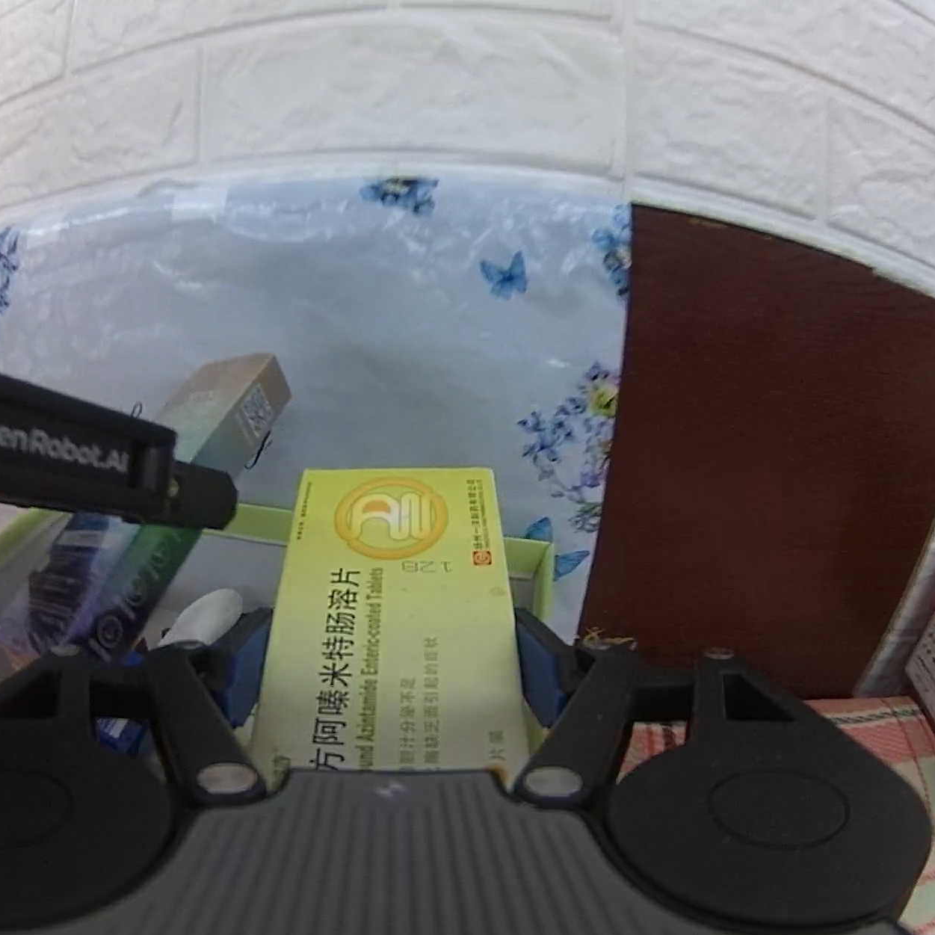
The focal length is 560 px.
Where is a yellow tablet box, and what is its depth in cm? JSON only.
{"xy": [393, 666], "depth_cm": 12.2}
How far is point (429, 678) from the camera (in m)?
0.12
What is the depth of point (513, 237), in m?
0.20
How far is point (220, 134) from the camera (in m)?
0.23
